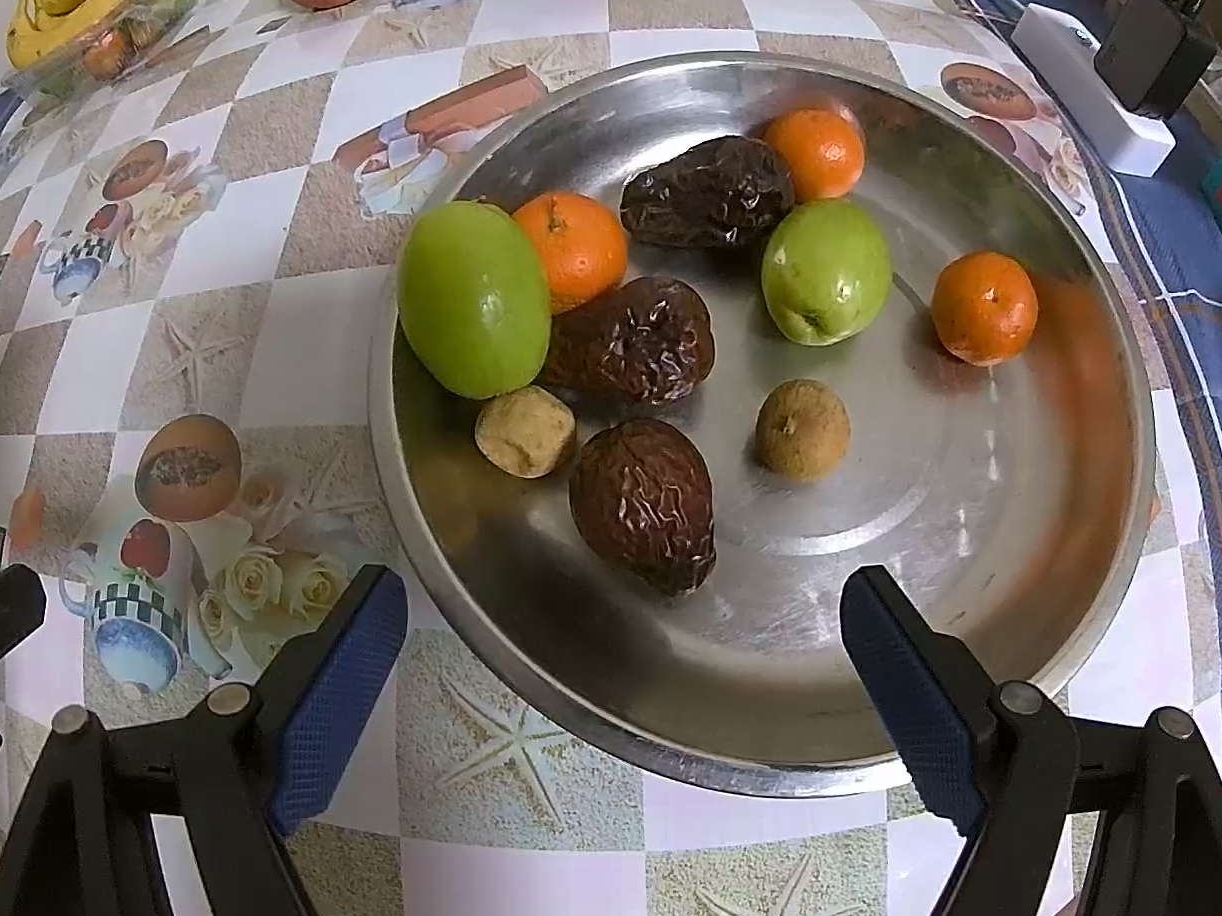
Input: Based on the photo, is the small brownish round fruit @ [802, 426] too wide to grip with fingers that open to 2in?
Output: nope
Input: What horizontal direction, left or right, takes the small brownish round fruit @ [802, 426] to the round metal tray @ [1002, 489] in this picture?
Output: right
